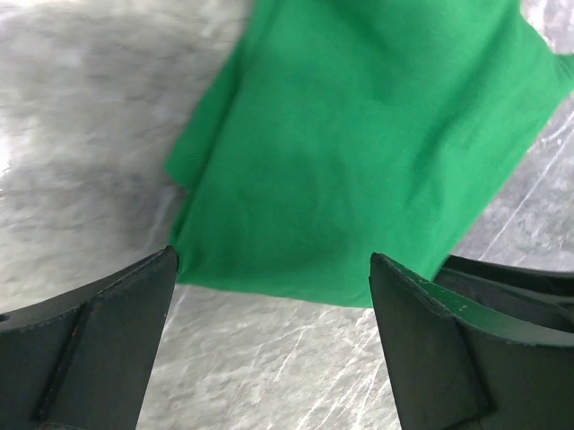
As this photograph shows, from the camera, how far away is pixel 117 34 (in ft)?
0.435

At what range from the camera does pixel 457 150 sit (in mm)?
191

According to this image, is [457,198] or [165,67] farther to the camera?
[457,198]

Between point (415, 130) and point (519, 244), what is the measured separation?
0.924 feet

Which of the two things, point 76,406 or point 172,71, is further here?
point 172,71

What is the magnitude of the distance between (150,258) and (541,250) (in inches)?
17.80

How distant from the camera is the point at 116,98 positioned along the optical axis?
0.141 metres

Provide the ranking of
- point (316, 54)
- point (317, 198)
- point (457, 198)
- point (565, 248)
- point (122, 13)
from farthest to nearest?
point (565, 248), point (457, 198), point (317, 198), point (316, 54), point (122, 13)

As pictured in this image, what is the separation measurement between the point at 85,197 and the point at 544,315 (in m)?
0.243

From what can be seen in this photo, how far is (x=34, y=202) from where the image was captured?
0.141 metres

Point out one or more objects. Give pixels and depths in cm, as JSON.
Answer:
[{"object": "green cloth", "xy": [359, 152], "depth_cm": 17.5}]

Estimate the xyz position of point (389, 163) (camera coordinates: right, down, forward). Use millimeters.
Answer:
(54, -28, 183)

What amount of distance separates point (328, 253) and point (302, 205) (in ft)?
0.108

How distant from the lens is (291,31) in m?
0.151

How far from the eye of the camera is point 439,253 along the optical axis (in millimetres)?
225

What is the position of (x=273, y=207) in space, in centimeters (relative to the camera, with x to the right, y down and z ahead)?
(-0.6, -0.5, 16.8)

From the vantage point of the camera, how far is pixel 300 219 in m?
0.175

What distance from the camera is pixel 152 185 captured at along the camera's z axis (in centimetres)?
16.2
